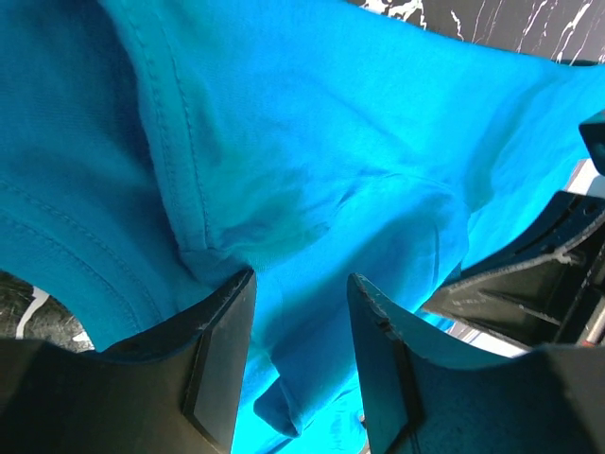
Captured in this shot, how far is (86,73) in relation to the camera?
81mm

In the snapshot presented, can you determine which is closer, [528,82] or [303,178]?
[303,178]

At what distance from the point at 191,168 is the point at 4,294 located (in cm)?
5.7

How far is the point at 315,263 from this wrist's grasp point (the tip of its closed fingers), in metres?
0.024

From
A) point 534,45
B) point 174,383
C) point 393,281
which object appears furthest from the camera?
point 534,45

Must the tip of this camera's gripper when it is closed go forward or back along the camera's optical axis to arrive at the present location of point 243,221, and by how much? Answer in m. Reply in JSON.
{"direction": "back", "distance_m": 0.024}

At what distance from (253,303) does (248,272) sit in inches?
0.79

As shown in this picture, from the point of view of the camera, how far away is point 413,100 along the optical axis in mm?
163

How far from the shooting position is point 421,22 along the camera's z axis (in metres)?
0.145

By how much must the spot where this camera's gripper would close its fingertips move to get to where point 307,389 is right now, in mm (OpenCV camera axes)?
(4, 57, 26)

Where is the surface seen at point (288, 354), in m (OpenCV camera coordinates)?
(-0.008, 0.064, 0.189)

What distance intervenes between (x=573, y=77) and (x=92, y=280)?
1.182 ft

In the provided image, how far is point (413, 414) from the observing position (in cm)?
6.3

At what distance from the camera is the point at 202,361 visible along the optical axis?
8.0 cm

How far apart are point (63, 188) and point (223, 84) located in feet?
0.157

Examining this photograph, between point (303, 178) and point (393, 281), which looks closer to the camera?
point (303, 178)

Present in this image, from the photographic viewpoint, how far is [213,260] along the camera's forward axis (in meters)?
0.126

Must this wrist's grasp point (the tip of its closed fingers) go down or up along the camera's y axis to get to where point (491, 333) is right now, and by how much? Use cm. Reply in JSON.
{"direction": "down", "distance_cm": 4.8}

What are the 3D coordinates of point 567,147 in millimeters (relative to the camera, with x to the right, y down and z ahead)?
(285, -90, 394)

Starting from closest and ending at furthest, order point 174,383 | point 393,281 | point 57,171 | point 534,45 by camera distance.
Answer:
1. point 174,383
2. point 57,171
3. point 393,281
4. point 534,45

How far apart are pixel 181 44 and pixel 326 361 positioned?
0.149 metres

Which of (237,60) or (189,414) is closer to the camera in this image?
(189,414)

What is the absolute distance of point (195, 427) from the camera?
7.6 cm

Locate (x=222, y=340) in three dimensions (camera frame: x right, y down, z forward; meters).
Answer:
(-0.022, 0.029, 0.098)

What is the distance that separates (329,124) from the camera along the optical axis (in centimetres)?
13.2

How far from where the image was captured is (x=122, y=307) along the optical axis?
0.368 ft

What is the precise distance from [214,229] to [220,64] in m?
0.049
